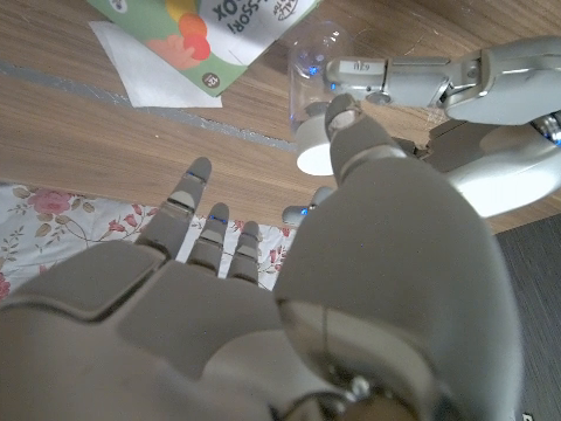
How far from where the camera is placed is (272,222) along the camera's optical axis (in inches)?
24.11

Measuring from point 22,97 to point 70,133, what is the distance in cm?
5.8

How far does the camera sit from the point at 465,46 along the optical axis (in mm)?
273

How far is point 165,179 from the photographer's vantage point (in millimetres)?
437

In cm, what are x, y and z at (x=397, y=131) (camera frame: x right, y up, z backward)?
(16.1, 10.0, -37.1)

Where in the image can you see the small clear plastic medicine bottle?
(312, 71)

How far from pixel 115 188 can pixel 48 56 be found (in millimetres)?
241

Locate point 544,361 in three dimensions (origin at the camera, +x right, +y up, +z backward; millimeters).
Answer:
(1412, -755, -1449)

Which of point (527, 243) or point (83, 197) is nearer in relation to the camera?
point (83, 197)

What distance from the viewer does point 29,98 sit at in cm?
28.7

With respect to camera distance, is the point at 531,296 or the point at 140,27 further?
the point at 531,296

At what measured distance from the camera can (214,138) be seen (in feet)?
1.183

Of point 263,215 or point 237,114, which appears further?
point 263,215

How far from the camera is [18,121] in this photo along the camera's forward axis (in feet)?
1.022

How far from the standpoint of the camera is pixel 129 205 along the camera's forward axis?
50.6cm

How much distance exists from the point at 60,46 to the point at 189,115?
0.428 feet

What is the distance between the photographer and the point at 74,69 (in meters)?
0.262

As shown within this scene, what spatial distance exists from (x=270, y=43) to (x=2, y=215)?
542 mm
